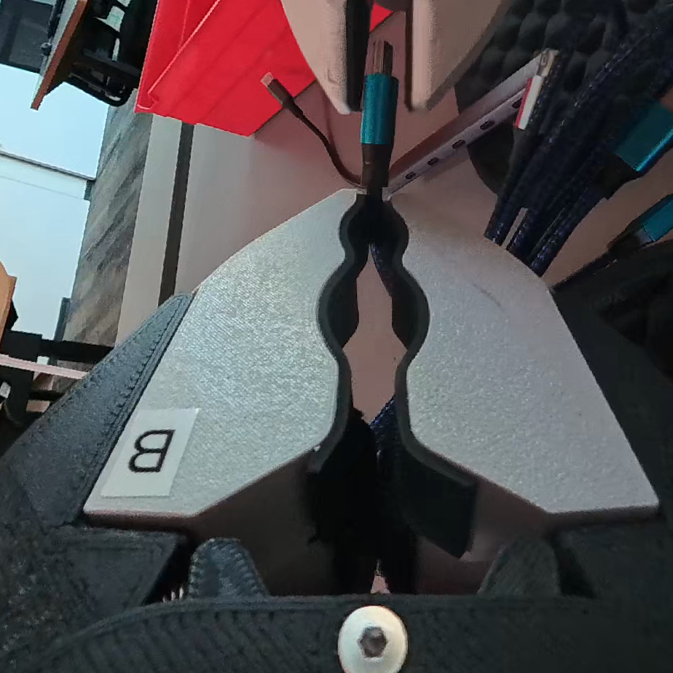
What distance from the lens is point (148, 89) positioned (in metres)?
0.490

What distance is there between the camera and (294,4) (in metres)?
0.118

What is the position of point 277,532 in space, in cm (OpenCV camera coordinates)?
(-0.6, 2.2, 7.4)

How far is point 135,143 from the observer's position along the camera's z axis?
4241 mm

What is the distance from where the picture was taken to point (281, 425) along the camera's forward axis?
0.077m

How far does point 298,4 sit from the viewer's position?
0.387 ft

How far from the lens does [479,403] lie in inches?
3.05

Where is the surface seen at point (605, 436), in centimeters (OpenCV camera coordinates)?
(3.3, 1.1, 7.2)

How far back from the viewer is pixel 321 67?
4.67 inches

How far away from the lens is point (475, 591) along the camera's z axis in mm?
230

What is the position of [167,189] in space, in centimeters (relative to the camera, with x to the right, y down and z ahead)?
(-21.0, -19.3, 73.9)

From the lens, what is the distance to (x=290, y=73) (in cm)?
43.6
